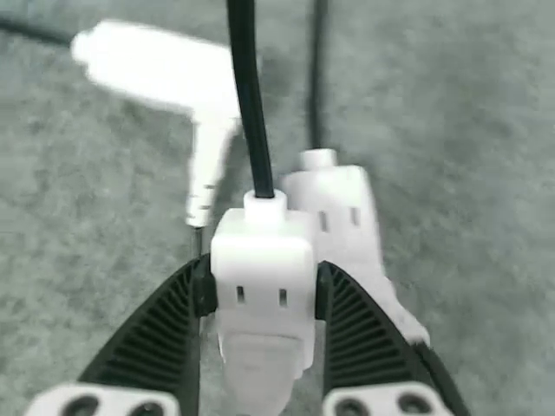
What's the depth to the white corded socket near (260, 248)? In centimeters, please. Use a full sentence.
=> The estimated depth of the white corded socket near (260, 248) from the camera is 12.0 cm.
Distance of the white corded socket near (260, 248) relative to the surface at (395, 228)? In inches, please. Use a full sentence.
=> Going straight from the surface at (395, 228) to the white corded socket near (260, 248) covers 3.1 in.
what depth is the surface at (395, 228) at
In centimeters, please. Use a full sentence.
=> From the lens, the surface at (395, 228) is about 17.4 cm away.
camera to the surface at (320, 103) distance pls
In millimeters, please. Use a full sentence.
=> The surface at (320, 103) appears at a camera distance of 166 mm.
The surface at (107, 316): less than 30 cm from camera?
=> yes
